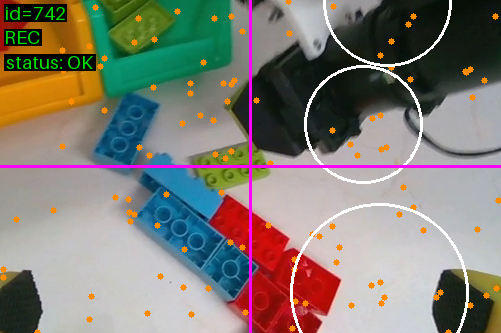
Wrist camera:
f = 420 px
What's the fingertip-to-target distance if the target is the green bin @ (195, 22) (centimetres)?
33.4 cm in a straight line.

